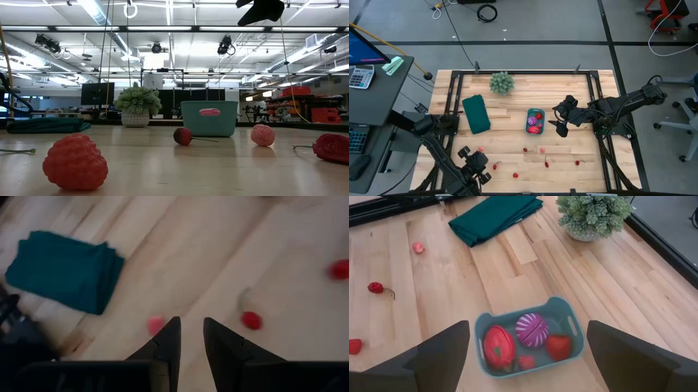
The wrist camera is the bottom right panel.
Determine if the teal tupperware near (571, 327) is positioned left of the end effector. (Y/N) N.
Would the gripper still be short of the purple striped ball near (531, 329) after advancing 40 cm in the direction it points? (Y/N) N.
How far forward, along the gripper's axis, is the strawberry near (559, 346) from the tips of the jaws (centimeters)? 16.4 cm.
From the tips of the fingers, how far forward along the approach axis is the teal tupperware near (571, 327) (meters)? 0.183 m.
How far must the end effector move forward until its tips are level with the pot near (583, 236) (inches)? 13.9 in.
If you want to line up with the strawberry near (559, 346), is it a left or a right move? Right.
